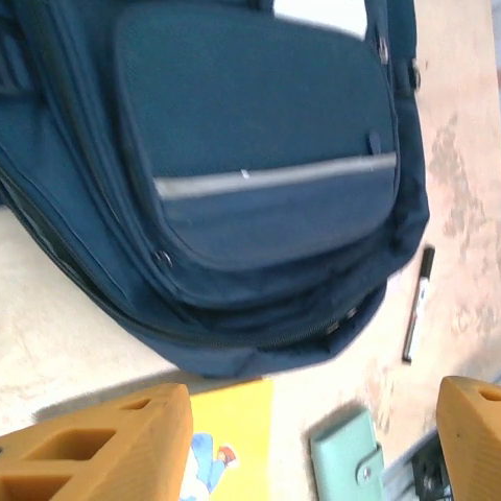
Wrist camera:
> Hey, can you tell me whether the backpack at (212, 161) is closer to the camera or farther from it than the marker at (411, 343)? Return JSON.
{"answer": "closer"}
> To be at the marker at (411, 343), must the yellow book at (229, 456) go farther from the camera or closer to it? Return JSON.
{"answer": "farther"}
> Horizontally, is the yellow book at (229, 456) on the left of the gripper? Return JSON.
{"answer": true}
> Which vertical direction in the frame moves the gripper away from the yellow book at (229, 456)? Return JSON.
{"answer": "up"}
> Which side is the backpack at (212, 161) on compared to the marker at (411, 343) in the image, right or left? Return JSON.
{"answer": "left"}
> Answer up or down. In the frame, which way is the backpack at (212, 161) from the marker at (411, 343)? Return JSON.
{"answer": "up"}
